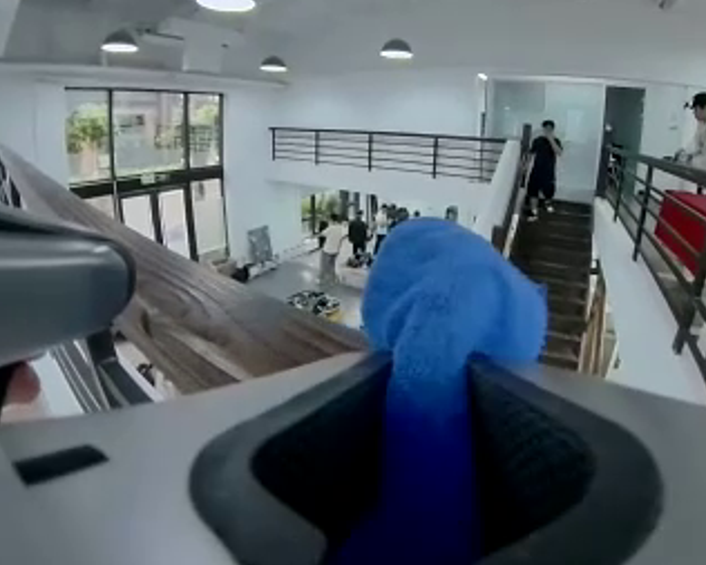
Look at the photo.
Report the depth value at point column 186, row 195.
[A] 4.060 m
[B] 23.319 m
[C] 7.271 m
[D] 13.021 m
C
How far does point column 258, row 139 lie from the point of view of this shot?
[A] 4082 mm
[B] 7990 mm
B
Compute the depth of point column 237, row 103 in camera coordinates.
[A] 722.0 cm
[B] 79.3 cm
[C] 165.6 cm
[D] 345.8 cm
A
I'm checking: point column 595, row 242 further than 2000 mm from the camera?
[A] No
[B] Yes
B
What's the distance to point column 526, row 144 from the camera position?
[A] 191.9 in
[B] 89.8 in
A
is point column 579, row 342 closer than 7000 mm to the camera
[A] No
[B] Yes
B
